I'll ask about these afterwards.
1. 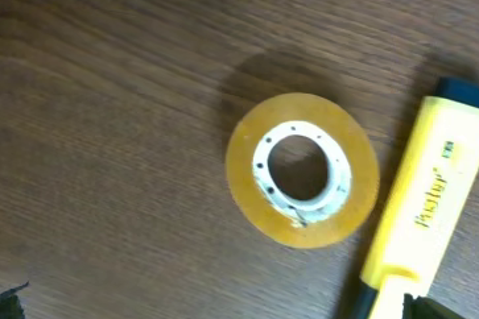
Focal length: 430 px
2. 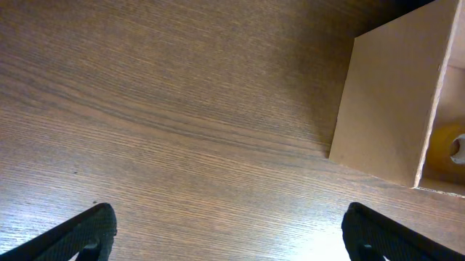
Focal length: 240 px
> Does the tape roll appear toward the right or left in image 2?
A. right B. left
A
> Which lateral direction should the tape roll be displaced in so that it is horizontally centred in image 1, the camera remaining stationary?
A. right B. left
B
